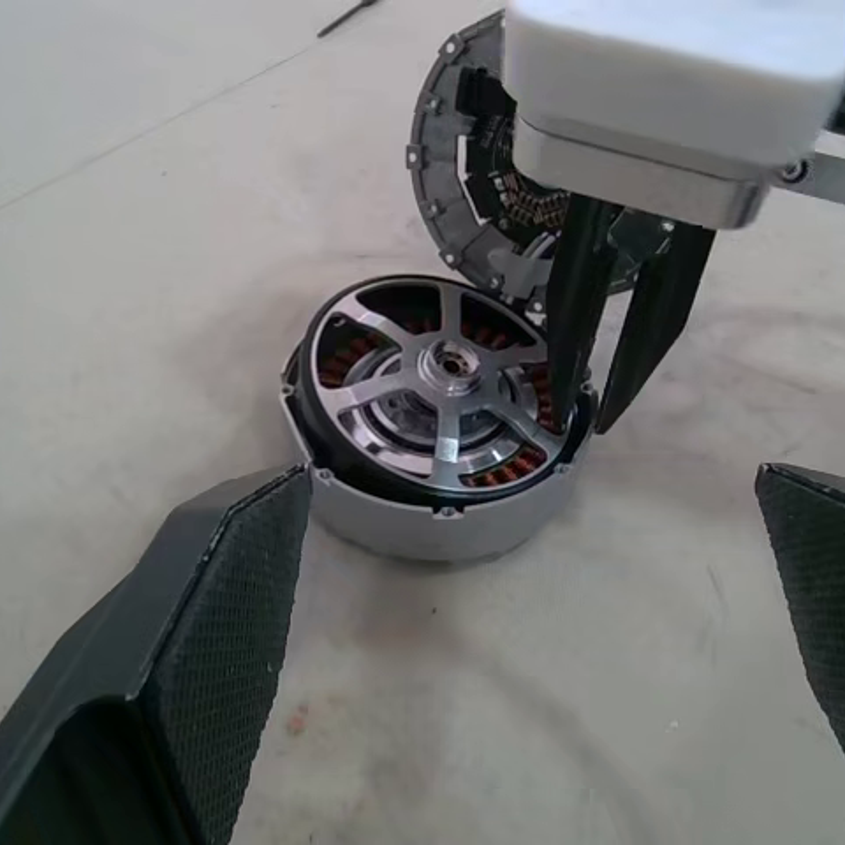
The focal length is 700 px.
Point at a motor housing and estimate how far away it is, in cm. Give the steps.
Pixel: (423, 521)
Opposite edges: (296, 349), (562, 499)
Span in pixels = sqrt((562 - 296)**2 + (499 - 349)**2) = 305 px
True span ~ 8.5 cm
Depth = focal length * true span / span in pixels = 700 * 8.5 / 305 = 19.5 cm
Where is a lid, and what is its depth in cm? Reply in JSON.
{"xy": [453, 159], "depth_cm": 19.5}
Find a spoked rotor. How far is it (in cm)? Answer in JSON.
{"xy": [442, 370], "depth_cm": 19.8}
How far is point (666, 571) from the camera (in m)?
0.202
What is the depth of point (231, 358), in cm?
24.9
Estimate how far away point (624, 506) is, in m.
0.217
